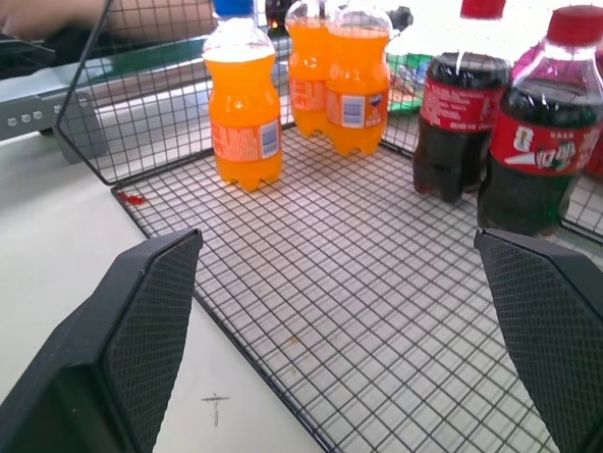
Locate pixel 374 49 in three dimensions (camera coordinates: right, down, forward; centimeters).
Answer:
(6.5, -15.7, 35.2)

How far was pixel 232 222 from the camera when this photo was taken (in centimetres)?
33.0

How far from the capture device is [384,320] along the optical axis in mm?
250

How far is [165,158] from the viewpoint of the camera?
41.6cm

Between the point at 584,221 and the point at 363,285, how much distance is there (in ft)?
0.635

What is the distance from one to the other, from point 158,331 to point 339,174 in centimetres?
32.4

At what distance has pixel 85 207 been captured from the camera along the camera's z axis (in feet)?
1.154

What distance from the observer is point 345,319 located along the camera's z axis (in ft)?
0.822

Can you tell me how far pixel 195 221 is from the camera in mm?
332

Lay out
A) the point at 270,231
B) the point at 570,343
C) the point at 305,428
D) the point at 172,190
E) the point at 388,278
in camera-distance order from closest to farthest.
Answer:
the point at 570,343 < the point at 305,428 < the point at 388,278 < the point at 270,231 < the point at 172,190

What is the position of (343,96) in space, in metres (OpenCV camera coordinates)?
(0.040, -0.121, 0.373)

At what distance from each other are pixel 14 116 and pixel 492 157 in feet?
1.336

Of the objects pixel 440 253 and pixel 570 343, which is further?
pixel 440 253

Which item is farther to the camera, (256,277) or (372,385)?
(256,277)

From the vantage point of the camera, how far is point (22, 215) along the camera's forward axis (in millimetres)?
343

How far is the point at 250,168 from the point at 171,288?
274 millimetres

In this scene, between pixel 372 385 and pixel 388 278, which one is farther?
pixel 388 278

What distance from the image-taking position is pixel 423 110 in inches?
12.23

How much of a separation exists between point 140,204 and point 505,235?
12.85 inches

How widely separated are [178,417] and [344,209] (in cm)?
20.2

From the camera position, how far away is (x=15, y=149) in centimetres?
44.3

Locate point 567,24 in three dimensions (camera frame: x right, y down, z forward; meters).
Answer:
(0.147, -0.111, 0.218)

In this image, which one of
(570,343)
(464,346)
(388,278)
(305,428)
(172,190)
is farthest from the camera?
(172,190)
